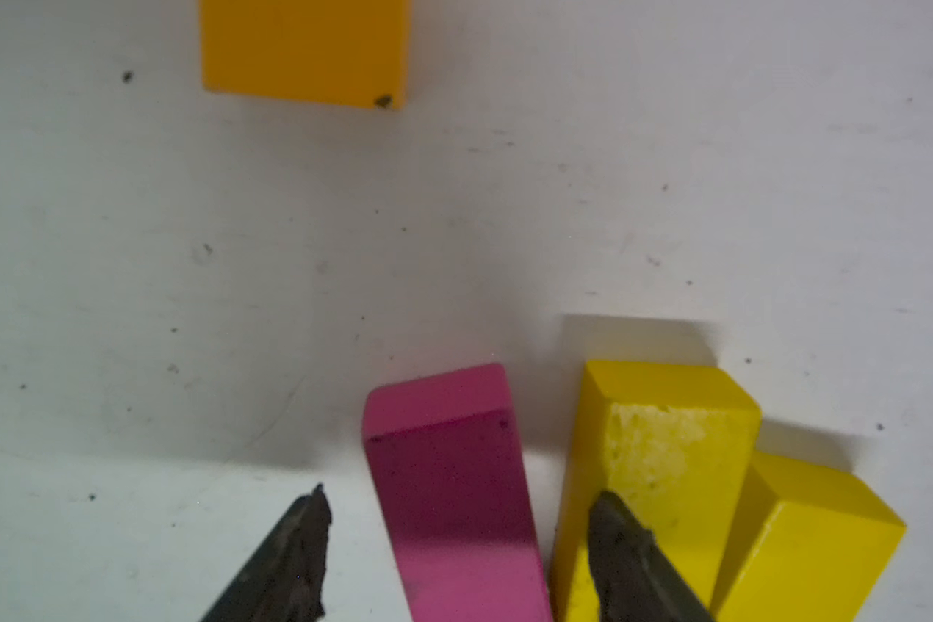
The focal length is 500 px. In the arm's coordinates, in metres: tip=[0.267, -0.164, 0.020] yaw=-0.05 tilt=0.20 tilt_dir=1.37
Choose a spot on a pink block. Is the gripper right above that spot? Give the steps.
Pink block: at (439, 424)
Going straight down, the gripper lands at: (459, 511)
Gap right in the image ≈ -0.003 m
Gap up in the image ≈ 0.019 m
Image right, in the arm's axes = (cos(yaw), sin(yaw)) = (cos(-0.05), sin(-0.05)) = (0.999, -0.050)
Image up, in the arm's axes = (-sin(yaw), cos(yaw)) = (0.050, 0.999)
Move = gap right × image right + gap up × image up = -0.003 × (0.999, -0.050) + 0.019 × (0.050, 0.999) = (-0.002, 0.019) m
New position = tip + move = (0.267, -0.164) + (-0.002, 0.019) = (0.265, -0.145) m
Distance to move = √((-0.002)² + 0.019²) = 0.019 m
Lined up (within 0.02 m)? 0.019 < 0.02, so yes
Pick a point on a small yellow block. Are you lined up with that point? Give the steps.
Small yellow block: at (816, 534)
Going straight down, the gripper lands at: (459, 511)
Gap right in the image ≈ 0.072 m
Gap up in the image ≈ -0.007 m
Image right, in the arm's axes = (cos(yaw), sin(yaw)) = (cos(-0.05), sin(-0.05)) = (0.999, -0.050)
Image up, in the arm's axes = (-sin(yaw), cos(yaw)) = (0.050, 0.999)
Move = gap right × image right + gap up × image up = 0.072 × (0.999, -0.050) + (-0.007) × (0.050, 0.999) = (0.072, -0.011) m
New position = tip + move = (0.267, -0.164) + (0.072, -0.011) = (0.339, -0.175) m
Distance to move = √(0.072² + (-0.011)²) = 0.073 m
Lined up (within 0.02 m)? 0.073 ≥ 0.02, so no
